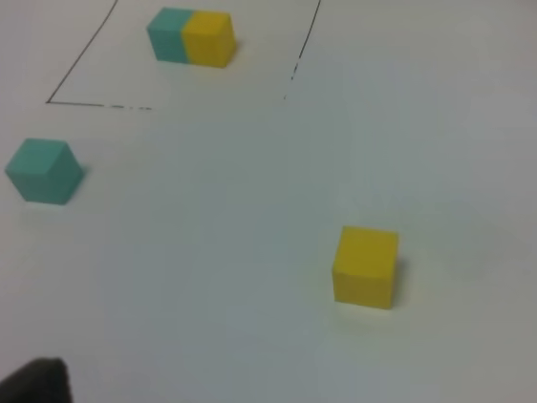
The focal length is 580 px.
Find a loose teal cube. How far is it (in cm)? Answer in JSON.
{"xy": [44, 171], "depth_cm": 47.2}
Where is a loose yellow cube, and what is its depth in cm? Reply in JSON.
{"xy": [364, 266], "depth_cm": 38.5}
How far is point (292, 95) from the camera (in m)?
0.563
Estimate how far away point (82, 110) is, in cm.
58.0
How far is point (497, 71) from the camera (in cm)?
55.4
